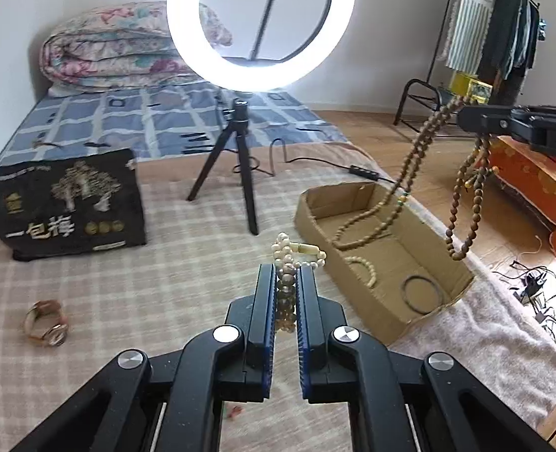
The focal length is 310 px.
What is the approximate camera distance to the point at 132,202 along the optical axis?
379 mm

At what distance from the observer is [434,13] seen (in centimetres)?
171.2

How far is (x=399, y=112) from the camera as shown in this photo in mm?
1967

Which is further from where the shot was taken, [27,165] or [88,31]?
[88,31]

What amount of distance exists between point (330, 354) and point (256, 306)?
0.03 metres

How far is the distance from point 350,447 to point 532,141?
311 millimetres

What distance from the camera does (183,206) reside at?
50.7 centimetres

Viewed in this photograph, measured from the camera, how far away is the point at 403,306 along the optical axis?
0.40 m

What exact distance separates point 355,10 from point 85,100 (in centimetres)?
164.3

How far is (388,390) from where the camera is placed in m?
0.06

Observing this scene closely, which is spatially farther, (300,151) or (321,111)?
(321,111)

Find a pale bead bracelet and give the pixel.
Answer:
(362, 270)

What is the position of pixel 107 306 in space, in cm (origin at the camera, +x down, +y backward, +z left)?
(10.5, -33.5, 21.2)

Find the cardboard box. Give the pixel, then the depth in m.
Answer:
(412, 320), 0.308 m

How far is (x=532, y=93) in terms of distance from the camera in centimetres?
195.9

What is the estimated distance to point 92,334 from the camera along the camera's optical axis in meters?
0.30

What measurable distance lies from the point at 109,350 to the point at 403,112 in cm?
241.3

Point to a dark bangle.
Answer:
[422, 294]

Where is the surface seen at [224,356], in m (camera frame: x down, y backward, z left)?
(0.035, -0.077, 0.014)

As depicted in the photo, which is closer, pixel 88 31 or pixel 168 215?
pixel 168 215
